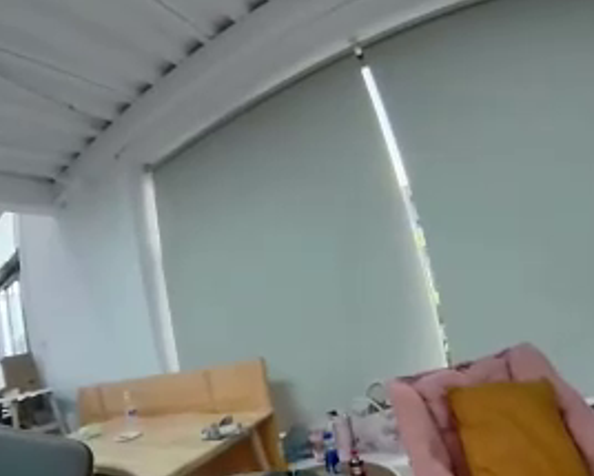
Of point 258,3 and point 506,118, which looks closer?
point 506,118

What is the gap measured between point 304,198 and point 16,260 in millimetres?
4343

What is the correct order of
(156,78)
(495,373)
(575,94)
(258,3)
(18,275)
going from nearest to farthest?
(495,373) → (575,94) → (258,3) → (156,78) → (18,275)

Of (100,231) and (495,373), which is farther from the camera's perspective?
(100,231)

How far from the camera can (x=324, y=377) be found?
1683 mm

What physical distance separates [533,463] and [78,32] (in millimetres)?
2676

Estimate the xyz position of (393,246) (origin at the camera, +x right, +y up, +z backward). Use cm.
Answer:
(47.2, -3.6, -162.0)

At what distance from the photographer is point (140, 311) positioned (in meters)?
2.127

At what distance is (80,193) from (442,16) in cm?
293.8

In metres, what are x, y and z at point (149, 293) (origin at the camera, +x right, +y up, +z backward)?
(-1.008, -0.353, -2.162)

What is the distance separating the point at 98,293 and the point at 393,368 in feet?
7.323

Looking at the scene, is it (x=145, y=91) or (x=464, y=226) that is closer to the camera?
(x=464, y=226)

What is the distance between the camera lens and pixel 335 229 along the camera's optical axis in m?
1.763

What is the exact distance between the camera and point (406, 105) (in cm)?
166.8

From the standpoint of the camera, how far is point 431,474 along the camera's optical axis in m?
0.740

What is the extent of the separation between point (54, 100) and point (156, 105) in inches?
27.85

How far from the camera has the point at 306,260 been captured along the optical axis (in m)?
1.815

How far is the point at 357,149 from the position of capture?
176.7cm

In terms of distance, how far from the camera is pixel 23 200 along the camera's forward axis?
8.375 feet

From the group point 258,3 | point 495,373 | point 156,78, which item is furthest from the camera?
point 156,78

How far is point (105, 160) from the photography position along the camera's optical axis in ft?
7.954

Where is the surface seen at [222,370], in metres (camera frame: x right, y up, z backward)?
(-0.418, -0.727, -1.731)

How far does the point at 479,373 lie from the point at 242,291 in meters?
1.364
